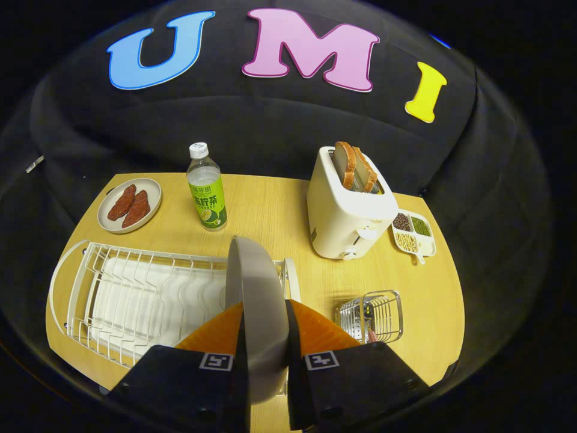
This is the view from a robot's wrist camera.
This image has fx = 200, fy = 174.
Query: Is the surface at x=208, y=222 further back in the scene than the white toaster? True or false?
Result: True.
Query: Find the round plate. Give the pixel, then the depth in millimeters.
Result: x=129, y=204, 378 millimeters
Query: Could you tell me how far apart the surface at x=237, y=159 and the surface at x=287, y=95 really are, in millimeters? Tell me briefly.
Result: Looks like 258 millimeters.
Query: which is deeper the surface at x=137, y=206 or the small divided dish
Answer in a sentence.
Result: The small divided dish lies farther out.
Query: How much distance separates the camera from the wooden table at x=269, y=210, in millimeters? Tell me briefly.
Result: Approximately 472 millimeters.
